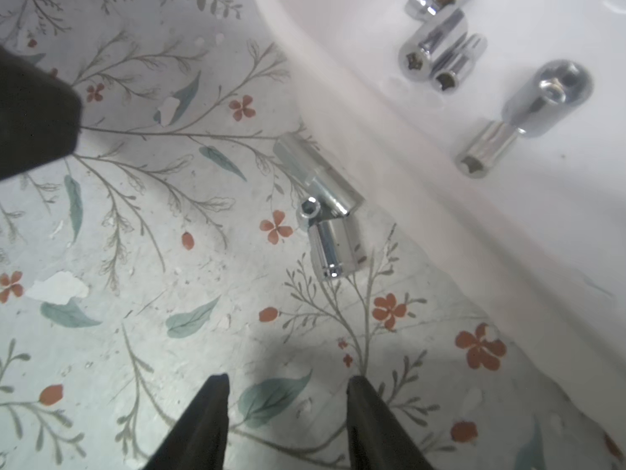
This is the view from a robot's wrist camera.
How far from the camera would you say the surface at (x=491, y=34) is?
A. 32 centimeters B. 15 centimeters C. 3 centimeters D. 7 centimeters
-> B
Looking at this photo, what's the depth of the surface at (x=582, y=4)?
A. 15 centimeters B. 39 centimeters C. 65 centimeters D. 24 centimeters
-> A
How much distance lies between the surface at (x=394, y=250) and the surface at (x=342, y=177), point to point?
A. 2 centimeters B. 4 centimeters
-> B
